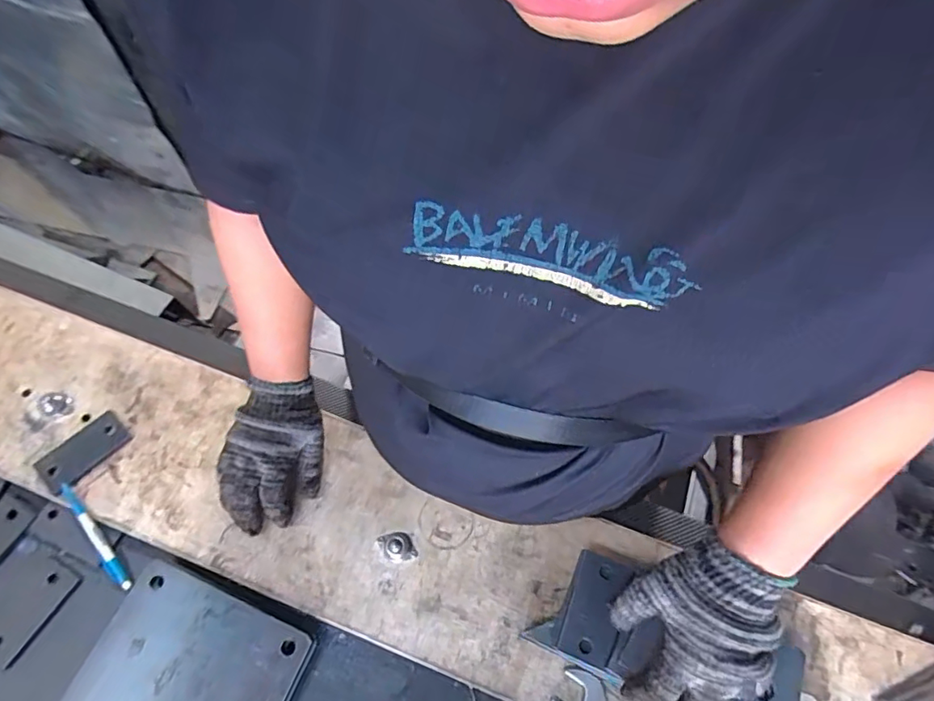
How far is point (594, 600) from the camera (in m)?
0.516
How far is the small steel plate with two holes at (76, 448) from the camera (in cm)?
62.8
